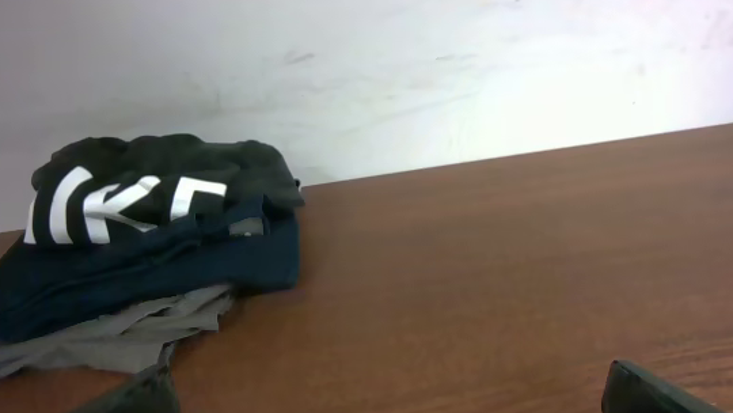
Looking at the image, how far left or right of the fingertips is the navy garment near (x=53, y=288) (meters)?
I'd say 0.267 m to the left.
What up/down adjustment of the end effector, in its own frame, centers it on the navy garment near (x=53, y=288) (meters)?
Move the gripper 0.119 m down.
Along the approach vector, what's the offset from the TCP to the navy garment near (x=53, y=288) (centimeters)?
About 21.6 cm.
